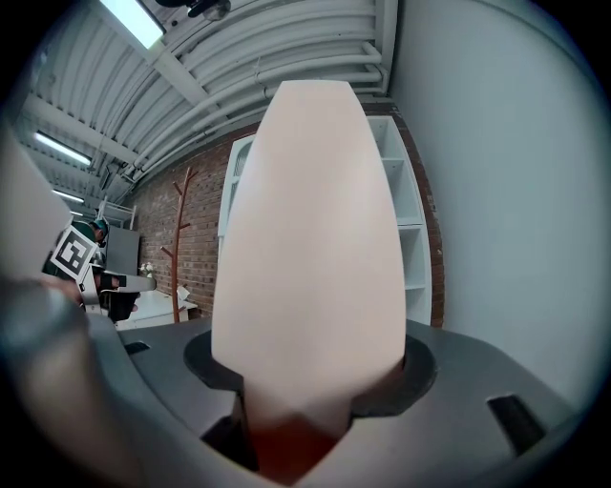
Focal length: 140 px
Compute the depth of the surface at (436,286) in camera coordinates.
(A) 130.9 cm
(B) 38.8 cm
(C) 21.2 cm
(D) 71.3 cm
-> (D)
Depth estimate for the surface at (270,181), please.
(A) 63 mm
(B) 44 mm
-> (A)
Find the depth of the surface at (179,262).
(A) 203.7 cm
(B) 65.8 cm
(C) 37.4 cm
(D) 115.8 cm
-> (D)
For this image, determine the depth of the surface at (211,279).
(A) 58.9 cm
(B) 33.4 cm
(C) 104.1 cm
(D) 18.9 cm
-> (C)
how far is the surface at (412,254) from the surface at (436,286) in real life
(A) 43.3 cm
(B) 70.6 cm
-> (A)
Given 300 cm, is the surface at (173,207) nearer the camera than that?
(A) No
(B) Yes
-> (B)
